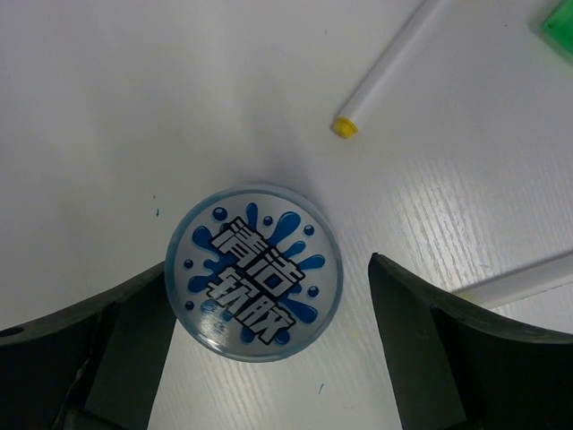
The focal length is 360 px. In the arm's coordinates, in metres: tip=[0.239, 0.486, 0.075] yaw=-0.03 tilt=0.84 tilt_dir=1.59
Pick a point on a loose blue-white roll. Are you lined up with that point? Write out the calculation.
Loose blue-white roll: pixel (253, 272)
Where the gripper would land if lowered vertically: (275, 263)
Offset right in the picture: about -0.004 m
Offset up in the picture: about 0.002 m
Picture right, in the arm's axes = (cos(yaw), sin(yaw)) = (cos(-0.03), sin(-0.03)) = (1.000, -0.030)
Picture up, in the arm's axes = (-sin(yaw), cos(yaw)) = (0.030, 1.000)
Move = offset right * picture right + offset up * picture up = -0.004 * (1.000, -0.030) + 0.002 * (0.030, 1.000) = (-0.004, 0.002) m
Target = tip + move = (0.239, 0.486) + (-0.004, 0.002) = (0.235, 0.488) m
Length of the move = sqrt((-0.004)^2 + 0.002^2) = 0.004 m
Lined up (within 0.02 m)? 0.004 < 0.02, so yes
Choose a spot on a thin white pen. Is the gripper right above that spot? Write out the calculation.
Thin white pen: pixel (384, 67)
Where the gripper would land if lowered vertically: (275, 263)
Offset right in the picture: about 0.054 m
Offset up in the picture: about 0.095 m
Picture right, in the arm's axes = (cos(yaw), sin(yaw)) = (cos(-0.03), sin(-0.03)) = (1.000, -0.030)
Picture up, in the arm's axes = (-sin(yaw), cos(yaw)) = (0.030, 1.000)
Move = offset right * picture right + offset up * picture up = 0.054 * (1.000, -0.030) + 0.095 * (0.030, 1.000) = (0.057, 0.093) m
Target = tip + move = (0.239, 0.486) + (0.057, 0.093) = (0.296, 0.579) m
Length of the move = sqrt(0.057^2 + 0.093^2) = 0.109 m
Lined up (within 0.02 m)? 0.109 >= 0.02, so no
